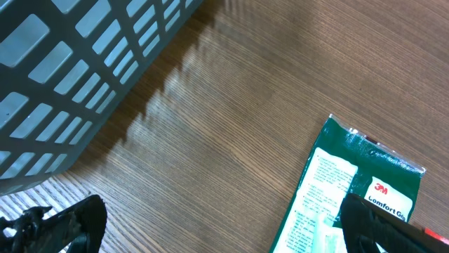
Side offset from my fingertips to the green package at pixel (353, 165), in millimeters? Right: 150 millimeters.
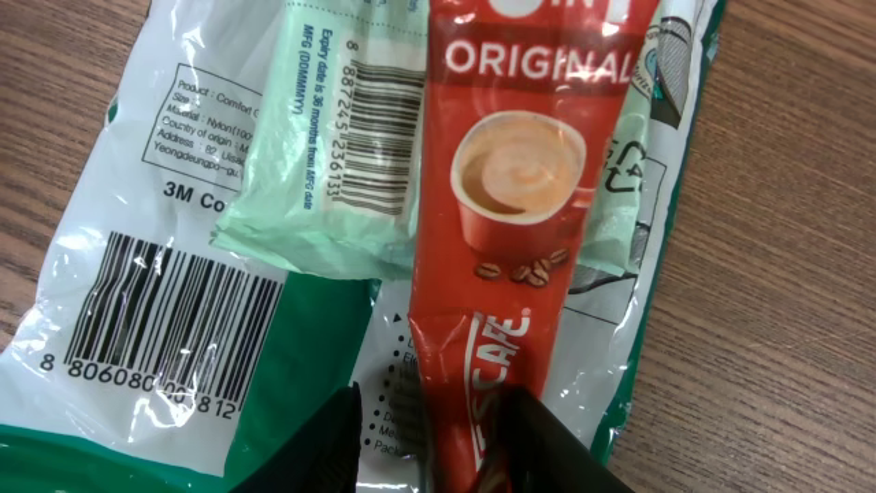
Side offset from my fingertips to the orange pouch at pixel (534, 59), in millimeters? Right: 14 millimeters.
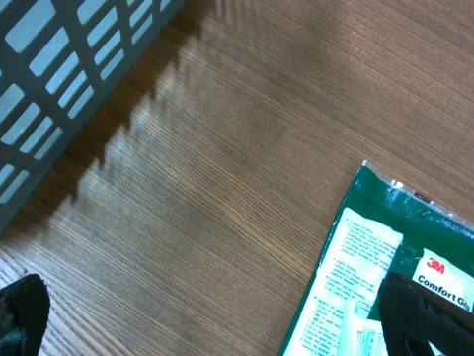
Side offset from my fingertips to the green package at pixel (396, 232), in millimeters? Right: 150 millimeters.
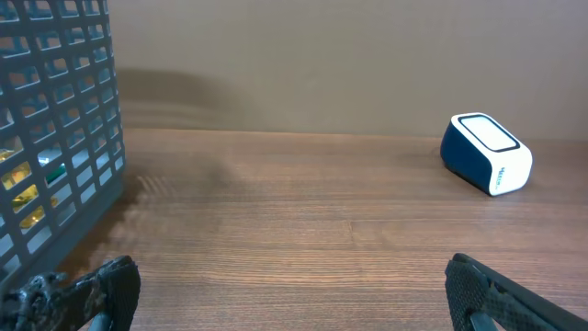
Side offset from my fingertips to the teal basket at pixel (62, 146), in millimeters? Left: 209 millimeters.
